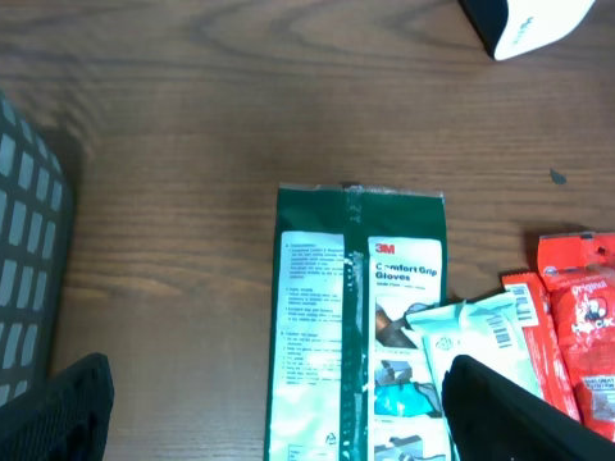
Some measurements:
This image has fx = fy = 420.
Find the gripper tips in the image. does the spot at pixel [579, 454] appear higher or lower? Lower
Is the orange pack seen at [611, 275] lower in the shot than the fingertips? No
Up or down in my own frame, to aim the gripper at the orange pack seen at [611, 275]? down
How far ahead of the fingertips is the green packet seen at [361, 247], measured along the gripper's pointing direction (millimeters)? 223
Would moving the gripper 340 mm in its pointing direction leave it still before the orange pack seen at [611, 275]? No
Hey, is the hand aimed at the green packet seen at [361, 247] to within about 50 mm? No
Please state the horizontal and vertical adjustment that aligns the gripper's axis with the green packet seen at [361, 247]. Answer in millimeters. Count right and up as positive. [70, -87]
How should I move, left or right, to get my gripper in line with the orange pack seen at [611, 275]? right
